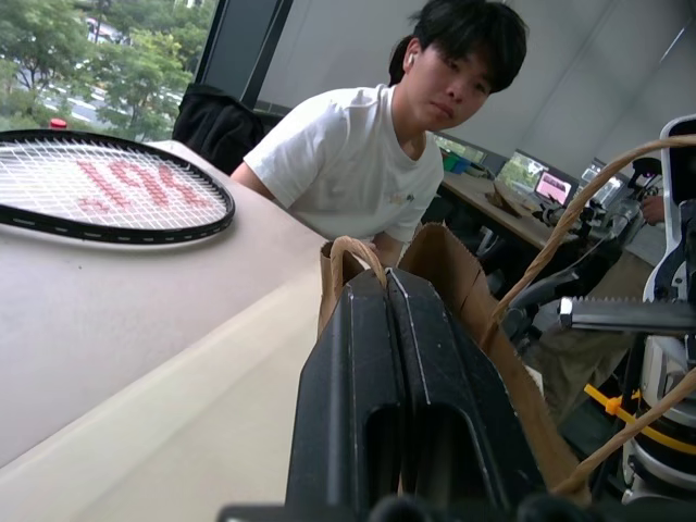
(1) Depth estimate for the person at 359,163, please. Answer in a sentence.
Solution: The camera depth at the person at 359,163 is 34.5 in.
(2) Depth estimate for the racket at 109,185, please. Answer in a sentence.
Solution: The camera depth at the racket at 109,185 is 20.5 in.
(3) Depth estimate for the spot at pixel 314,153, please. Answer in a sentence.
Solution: The camera depth at the spot at pixel 314,153 is 32.3 in.
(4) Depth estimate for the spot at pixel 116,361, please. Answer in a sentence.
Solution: The camera depth at the spot at pixel 116,361 is 13.2 in.
